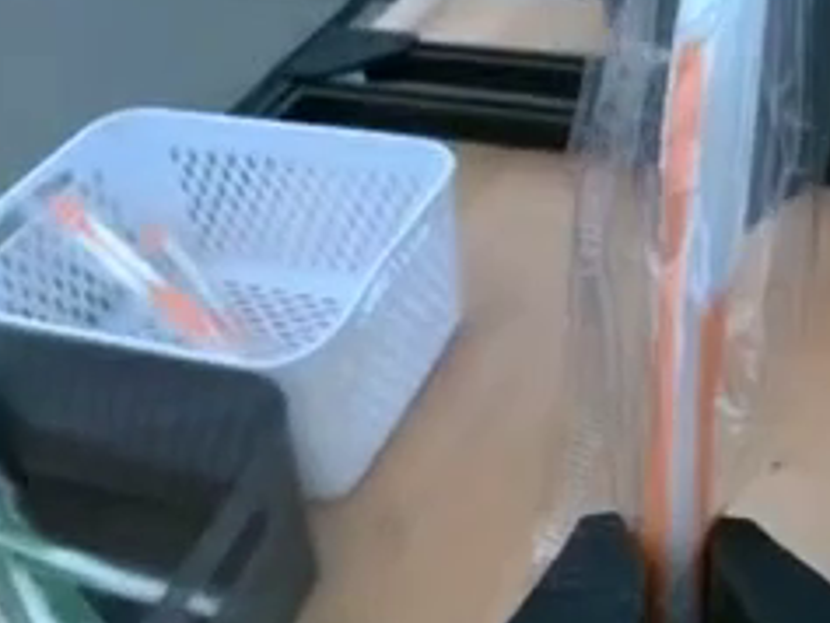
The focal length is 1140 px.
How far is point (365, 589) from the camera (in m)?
0.426
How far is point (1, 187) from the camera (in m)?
2.305
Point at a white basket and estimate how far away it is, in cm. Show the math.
Pixel: (306, 208)
Endpoints: (46, 158), (439, 351)
Size in the image = √((439 − 46)² + (351 − 158)²) = 438 px
Real size ≈ 20.3 cm
Distance from the camera = focal length × real size / size in the image = 1140 × 20.3 / 438 = 52.8 cm
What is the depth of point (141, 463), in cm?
47.1
